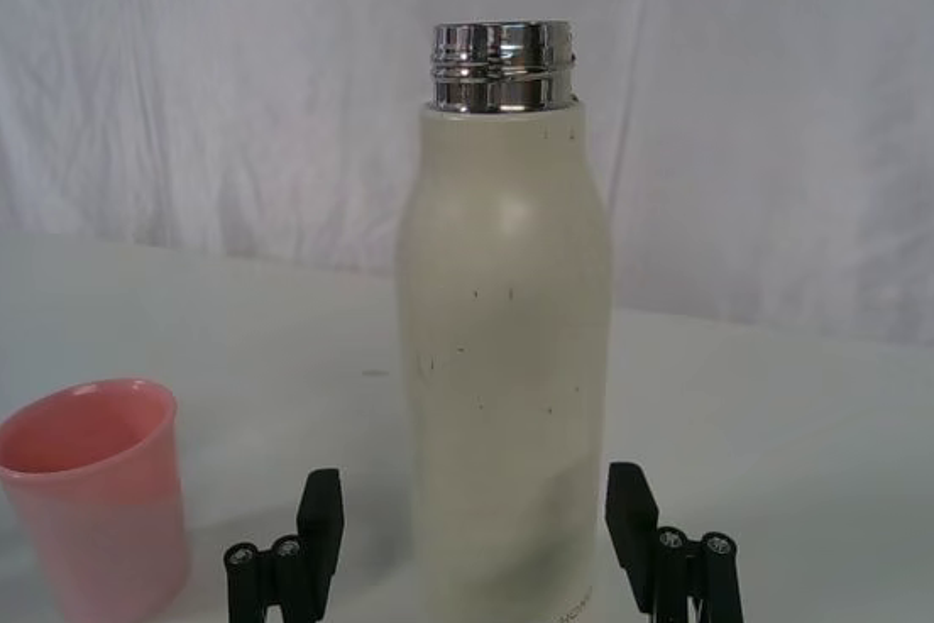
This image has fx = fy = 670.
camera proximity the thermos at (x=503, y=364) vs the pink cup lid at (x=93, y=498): thermos
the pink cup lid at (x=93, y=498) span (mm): 102
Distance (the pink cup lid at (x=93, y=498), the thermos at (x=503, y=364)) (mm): 170
